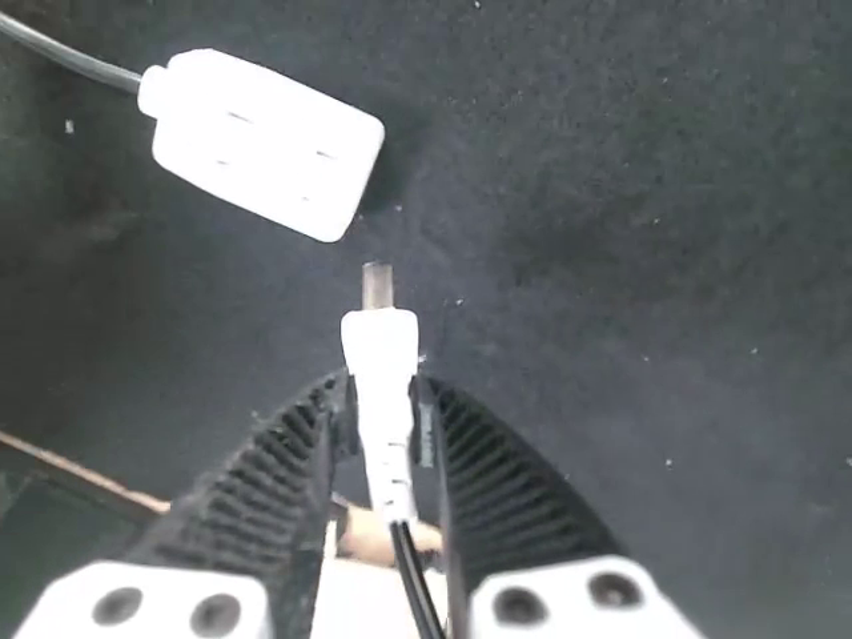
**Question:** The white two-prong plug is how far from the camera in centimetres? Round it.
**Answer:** That's 13 cm.

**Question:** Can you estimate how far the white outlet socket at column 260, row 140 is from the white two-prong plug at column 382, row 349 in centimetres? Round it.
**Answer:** About 6 cm, straight-line.

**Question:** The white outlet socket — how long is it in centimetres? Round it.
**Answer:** It's 6 cm long.

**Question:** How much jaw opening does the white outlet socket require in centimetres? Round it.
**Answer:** I'd put it at 3 cm.

